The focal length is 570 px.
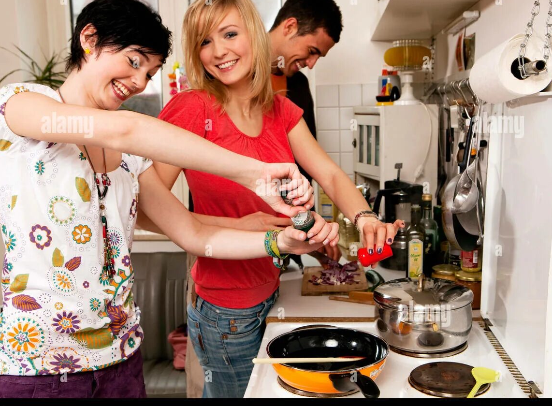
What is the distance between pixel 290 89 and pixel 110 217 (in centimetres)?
134

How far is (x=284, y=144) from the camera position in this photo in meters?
1.45

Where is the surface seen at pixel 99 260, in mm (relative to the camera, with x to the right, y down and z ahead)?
(-317, 104, 1026)

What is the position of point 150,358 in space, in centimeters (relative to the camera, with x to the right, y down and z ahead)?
(-57, 70, 258)

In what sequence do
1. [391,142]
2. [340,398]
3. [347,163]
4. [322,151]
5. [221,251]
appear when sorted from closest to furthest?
[340,398], [221,251], [322,151], [391,142], [347,163]

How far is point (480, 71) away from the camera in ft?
3.63

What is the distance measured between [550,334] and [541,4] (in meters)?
0.63

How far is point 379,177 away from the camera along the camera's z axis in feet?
7.55

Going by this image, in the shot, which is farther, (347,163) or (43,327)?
(347,163)

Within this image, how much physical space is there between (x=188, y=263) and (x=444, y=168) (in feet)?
3.35

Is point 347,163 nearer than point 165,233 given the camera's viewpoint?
No

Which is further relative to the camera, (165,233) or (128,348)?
(165,233)

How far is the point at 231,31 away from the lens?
1.36 metres

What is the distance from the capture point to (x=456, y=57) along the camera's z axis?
6.59 ft

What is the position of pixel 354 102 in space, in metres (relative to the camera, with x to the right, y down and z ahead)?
(0.39, -0.50, 2.84)

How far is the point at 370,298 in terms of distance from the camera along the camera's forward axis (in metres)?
1.55

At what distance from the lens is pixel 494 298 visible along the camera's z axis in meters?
1.28

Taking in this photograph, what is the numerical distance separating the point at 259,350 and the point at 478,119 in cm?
75

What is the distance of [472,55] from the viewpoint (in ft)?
5.84

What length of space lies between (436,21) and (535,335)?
1397 mm

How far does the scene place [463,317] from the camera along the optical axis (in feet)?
3.87

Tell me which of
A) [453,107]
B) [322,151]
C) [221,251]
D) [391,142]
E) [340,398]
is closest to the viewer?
[340,398]

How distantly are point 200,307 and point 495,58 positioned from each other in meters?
0.88
